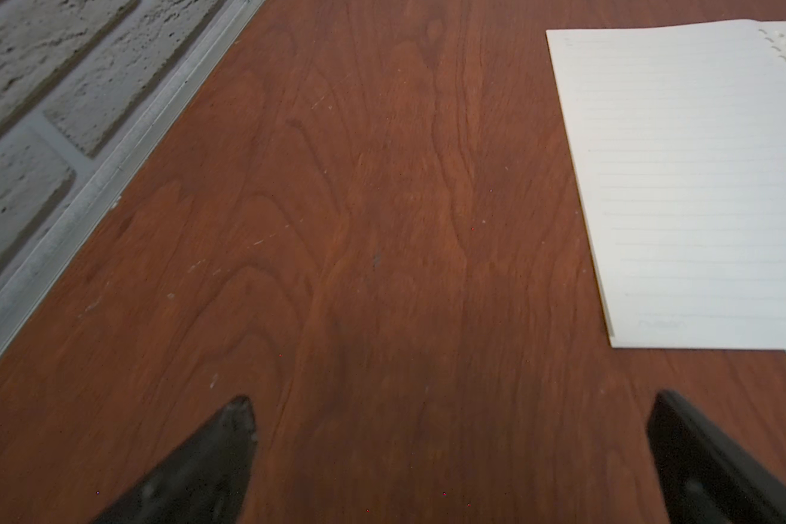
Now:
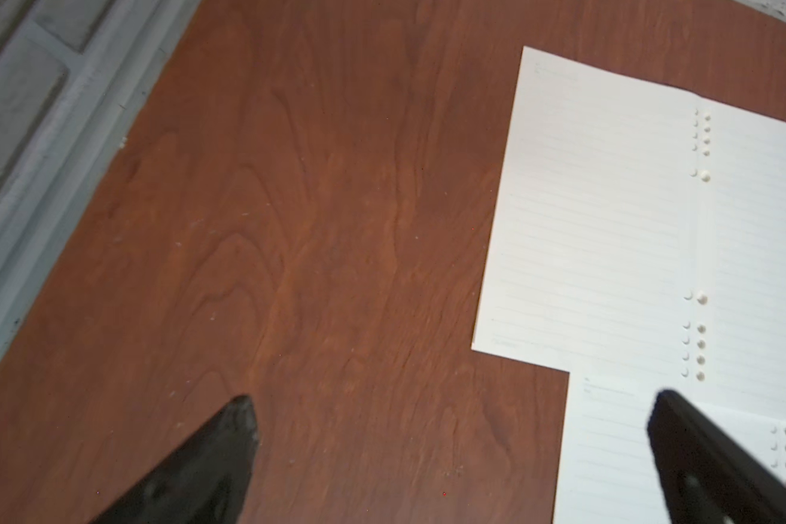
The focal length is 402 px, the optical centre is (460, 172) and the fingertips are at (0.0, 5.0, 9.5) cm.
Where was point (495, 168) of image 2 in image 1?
[558, 131]
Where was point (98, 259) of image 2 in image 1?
[61, 336]
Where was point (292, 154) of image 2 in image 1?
[313, 170]
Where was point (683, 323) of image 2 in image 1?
out of view
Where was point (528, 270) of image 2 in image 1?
[649, 224]
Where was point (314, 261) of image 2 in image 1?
[352, 277]
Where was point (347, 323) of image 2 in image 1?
[412, 350]
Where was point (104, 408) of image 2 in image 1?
out of view
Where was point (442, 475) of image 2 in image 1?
out of view
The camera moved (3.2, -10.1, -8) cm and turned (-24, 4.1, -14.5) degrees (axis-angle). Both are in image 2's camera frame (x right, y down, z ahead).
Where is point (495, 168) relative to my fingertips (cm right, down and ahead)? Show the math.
Same point in image 1: (558, 131)
Lens distortion: small
With the camera's turn undone = (558, 131) rotated by (24, -4.1, 14.5) degrees = (569, -27)
Disparity in y = -27 - 168 = -195 px
Pixels from centre = -27 - 172 = -199 px
Depth = (focal length * move down - pixels from centre * move ahead) / disparity = (402 * (-10.1) - (-199) * (-8)) / (-195) = (-4060.2 - 1592) / (-195) = -5652.2 / (-195) = 29.0 cm
Right of the camera = (x - centre x) * depth / focal length = (495 - 460) * 29.0 / 402 = 2.5 cm
Down from the camera = (y - centre y) * depth / focal length = (168 - 172) * 29.0 / 402 = -0.3 cm
Offset = (right, down, depth) - fingertips = (2.5, -0.3, 29.0) - (0.0, 5.0, 9.5) = (2.5, -5.3, 19.5) cm
Between the fingers? no
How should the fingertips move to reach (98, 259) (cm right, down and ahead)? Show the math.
Same point in image 1: (61, 336)
Lens distortion: small
With the camera's turn undone = (61, 336) rotated by (24, -4.1, 14.5) degrees = (4, 55)
Disparity in y = 55 - 259 = -204 px
Pixels from centre = 55 - 172 = -117 px
Depth = (focal length * move down - pixels from centre * move ahead) / disparity = (402 * (-10.1) - (-117) * (-8)) / (-204) = (-4060.2 - 936) / (-204) = -4996.2 / (-204) = 24.5 cm
Right of the camera ≈ -22.1 cm
Down from the camera ≈ 4.9 cm
Offset = (right, down, depth) - fingertips = (-22.1, 4.9, 24.5) - (0.0, 5.0, 9.5) = (-22.1, -0.1, 15.0) cm
Between the fingers? no
